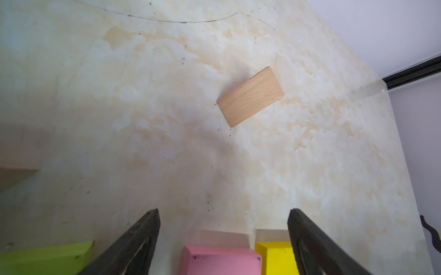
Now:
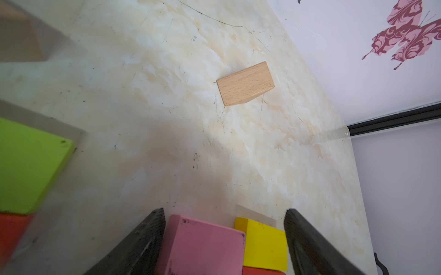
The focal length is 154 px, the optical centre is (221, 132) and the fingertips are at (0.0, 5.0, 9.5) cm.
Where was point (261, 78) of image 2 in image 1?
[267, 88]
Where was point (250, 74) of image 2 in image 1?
[253, 86]
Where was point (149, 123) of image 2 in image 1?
[156, 185]
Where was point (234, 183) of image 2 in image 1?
[254, 209]
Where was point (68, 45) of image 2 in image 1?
[56, 140]
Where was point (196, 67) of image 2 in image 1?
[191, 96]
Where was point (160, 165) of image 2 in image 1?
[175, 223]
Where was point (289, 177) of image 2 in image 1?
[314, 176]
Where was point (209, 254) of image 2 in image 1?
out of view
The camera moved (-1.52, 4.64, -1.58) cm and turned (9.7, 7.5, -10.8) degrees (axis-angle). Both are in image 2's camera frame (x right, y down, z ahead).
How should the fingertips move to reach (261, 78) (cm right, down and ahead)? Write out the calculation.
Match in image 1: (267, 88)
Lens distortion: small
Corrected for the turn = (267, 88) rotated by (-9.7, -7.5, 10.8) degrees = (249, 123)
Parallax in y = 123 - 78 = 45 px
Pixels from centre = 123 - 132 = -9 px
Depth = (focal length · move down - pixels from centre · move ahead) / parallax = (154 · 4.64 - (-9) · (-1.58)) / 45 = (714.56 - 14.22) / 45 = 700.34 / 45 = 15.6 cm
Right of the camera ≈ 4.0 cm
Down from the camera ≈ -5.1 cm
Offset = (right, down, depth) - fingertips = (4.0, -5.1, 15.6) - (0.0, 5.0, 9.5) = (4.0, -10.1, 6.1) cm
Would closing now pinch that exact spot? no
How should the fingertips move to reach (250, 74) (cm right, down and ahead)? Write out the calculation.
Match in image 1: (253, 86)
Lens distortion: small
Corrected for the turn = (253, 86) rotated by (-9.7, -7.5, 10.8) degrees = (237, 118)
Parallax in y = 118 - 74 = 44 px
Pixels from centre = 118 - 132 = -14 px
Depth = (focal length · move down - pixels from centre · move ahead) / parallax = (154 · 4.64 - (-14) · (-1.58)) / 44 = (714.56 - 22.12) / 44 = 692.44 / 44 = 15.7 cm
Right of the camera ≈ 2.9 cm
Down from the camera ≈ -5.5 cm
Offset = (right, down, depth) - fingertips = (2.9, -5.5, 15.7) - (0.0, 5.0, 9.5) = (2.9, -10.5, 6.2) cm
Would closing now pinch that exact spot? no
